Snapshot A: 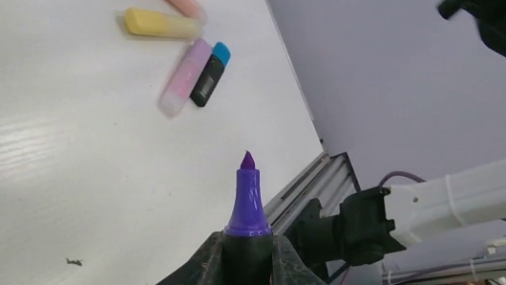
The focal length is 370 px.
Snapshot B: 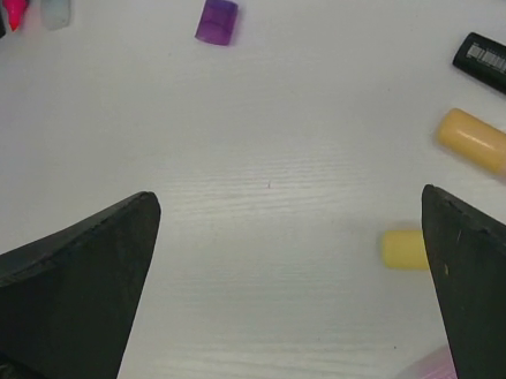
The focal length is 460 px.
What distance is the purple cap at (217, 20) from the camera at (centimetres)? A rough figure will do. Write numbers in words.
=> Thirty-two centimetres.
